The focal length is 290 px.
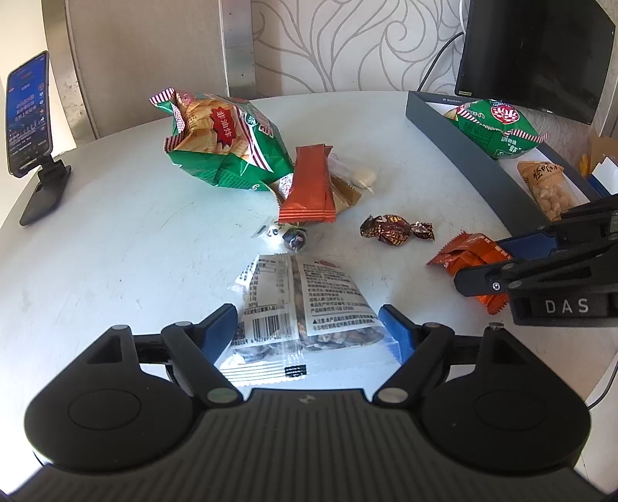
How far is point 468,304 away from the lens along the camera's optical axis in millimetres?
167

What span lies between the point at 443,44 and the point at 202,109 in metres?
0.650

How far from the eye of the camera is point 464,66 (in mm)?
487

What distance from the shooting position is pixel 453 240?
193 millimetres

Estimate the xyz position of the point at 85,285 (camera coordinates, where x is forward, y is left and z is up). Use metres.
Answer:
(0.174, 0.173, -0.035)

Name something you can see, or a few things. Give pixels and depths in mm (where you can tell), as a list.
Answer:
- round white table [116, 239]: 208 mm
- dark monitor [533, 54]
- orange snack packet [464, 256]: 170 mm
- stand [47, 194]
- clear nut packet [304, 309]
- grey tray [455, 147]: 277 mm

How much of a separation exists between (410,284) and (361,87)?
21.50 inches

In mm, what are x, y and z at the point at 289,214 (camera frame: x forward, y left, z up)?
(165, 10, 15)

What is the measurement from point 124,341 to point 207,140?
0.142m

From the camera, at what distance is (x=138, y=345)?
0.080 m

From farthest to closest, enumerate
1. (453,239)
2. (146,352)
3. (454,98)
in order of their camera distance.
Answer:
1. (454,98)
2. (453,239)
3. (146,352)

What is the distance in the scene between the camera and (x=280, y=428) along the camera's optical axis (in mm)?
45

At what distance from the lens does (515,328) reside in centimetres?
15.0

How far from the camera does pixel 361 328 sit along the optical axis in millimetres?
119

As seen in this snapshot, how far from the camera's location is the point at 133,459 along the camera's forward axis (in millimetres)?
34

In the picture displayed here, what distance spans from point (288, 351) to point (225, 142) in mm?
148

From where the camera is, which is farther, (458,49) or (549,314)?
(458,49)

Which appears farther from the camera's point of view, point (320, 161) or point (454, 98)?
point (454, 98)
